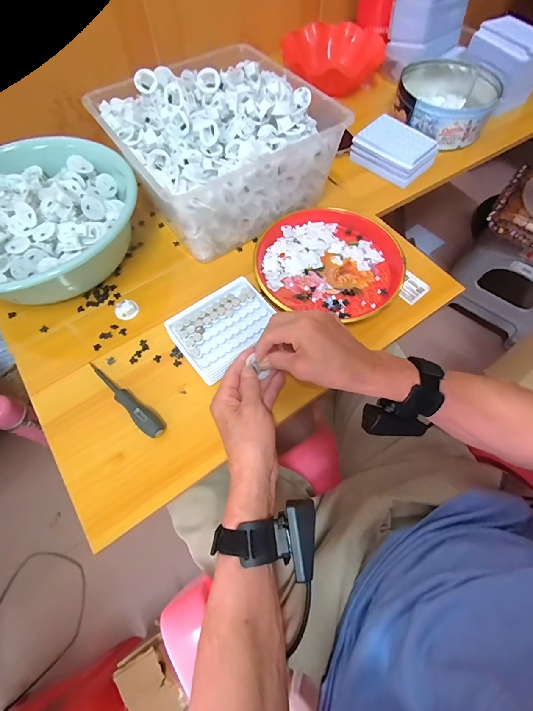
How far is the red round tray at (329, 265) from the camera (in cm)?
50.8
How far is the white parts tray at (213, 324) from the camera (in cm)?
45.2
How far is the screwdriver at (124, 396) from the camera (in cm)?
41.0
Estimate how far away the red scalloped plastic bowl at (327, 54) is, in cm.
71.2
